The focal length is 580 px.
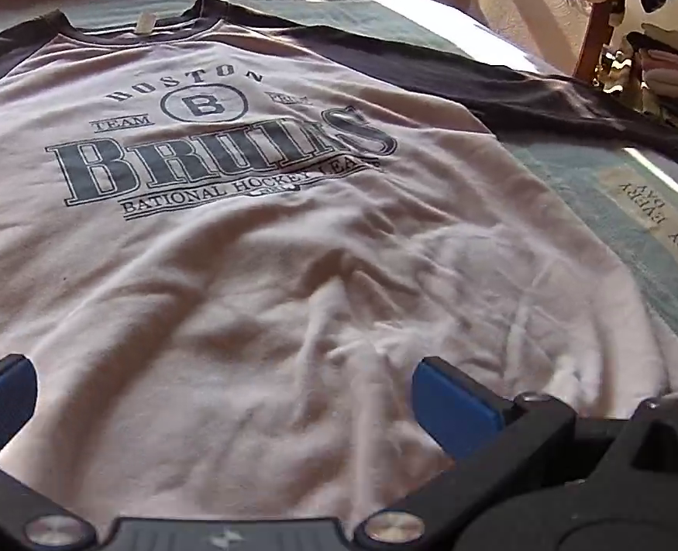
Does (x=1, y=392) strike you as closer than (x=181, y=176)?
Yes

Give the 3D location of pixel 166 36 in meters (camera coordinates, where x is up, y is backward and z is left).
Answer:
(0.217, -0.478, 0.151)

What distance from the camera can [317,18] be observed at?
64.4 cm

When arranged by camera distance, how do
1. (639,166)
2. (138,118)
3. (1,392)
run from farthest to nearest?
(639,166)
(138,118)
(1,392)

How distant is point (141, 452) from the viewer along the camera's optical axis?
0.20 m

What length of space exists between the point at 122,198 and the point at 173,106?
0.380 feet

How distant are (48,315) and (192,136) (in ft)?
0.56

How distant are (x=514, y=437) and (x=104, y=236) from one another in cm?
24.6

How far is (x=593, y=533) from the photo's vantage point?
0.06m

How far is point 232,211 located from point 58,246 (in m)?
0.09

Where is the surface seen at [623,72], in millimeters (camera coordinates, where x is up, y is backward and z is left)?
(406, -1078, -626)

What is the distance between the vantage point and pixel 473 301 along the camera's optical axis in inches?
12.29

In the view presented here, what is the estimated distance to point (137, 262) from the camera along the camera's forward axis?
0.27 m

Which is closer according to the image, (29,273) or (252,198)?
(29,273)

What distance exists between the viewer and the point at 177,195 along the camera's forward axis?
31.6cm

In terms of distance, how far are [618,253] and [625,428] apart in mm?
355

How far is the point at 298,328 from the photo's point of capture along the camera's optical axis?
0.26 m

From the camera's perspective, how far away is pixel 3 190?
28.8 centimetres

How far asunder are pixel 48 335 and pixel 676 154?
694mm

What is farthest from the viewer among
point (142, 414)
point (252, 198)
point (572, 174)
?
point (572, 174)

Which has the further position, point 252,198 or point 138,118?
point 138,118

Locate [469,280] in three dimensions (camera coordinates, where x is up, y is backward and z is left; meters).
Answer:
(-0.004, -0.324, -0.075)

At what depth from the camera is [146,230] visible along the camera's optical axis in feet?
0.95
